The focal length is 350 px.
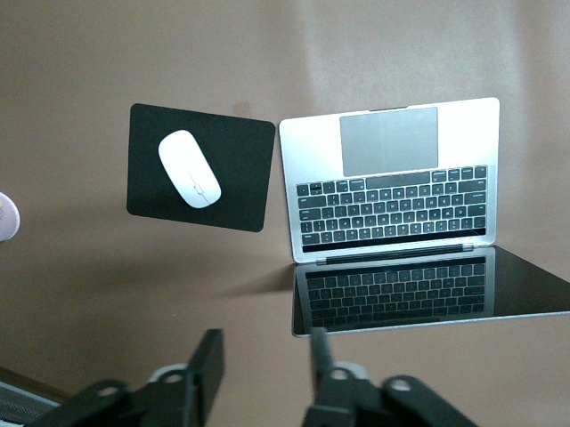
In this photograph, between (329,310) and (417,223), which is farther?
(417,223)

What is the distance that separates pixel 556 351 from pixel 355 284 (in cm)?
38.6

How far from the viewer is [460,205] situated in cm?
49.7

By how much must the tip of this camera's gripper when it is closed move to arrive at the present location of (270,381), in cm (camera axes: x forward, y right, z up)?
(40.8, -1.9, -21.1)

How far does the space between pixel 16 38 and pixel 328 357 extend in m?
0.583

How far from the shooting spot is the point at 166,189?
50.2cm

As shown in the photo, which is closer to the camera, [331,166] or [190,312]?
[331,166]

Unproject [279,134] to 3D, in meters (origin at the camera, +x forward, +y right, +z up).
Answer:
(0.484, -0.012, 0.116)

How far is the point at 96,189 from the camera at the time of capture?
0.505m

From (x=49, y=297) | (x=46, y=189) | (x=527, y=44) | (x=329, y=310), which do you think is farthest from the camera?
(x=49, y=297)

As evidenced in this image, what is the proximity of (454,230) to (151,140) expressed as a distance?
45.8cm

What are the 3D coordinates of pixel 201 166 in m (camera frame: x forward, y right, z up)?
(0.476, -0.119, 0.070)

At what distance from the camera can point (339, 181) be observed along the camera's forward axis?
0.492 meters

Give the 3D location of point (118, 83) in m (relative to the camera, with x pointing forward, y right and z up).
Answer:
(0.472, -0.233, 0.185)

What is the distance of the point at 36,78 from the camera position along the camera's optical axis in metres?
0.472

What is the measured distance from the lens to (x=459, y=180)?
49.1 centimetres

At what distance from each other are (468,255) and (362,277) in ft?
0.537

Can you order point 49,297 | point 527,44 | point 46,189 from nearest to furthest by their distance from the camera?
1. point 527,44
2. point 46,189
3. point 49,297

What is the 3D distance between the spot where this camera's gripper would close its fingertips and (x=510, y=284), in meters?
0.343

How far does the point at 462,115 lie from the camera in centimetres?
47.0

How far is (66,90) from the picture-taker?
47.5cm

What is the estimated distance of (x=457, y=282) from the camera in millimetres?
409

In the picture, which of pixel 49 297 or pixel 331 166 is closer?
pixel 331 166

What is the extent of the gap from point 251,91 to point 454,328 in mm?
477

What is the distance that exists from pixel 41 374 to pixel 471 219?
2.412 ft

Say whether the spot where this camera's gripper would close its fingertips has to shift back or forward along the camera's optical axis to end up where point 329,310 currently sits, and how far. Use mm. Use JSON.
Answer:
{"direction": "forward", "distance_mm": 211}

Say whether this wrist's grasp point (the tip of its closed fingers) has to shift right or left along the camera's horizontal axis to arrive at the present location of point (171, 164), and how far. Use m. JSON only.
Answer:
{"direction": "left", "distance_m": 0.150}
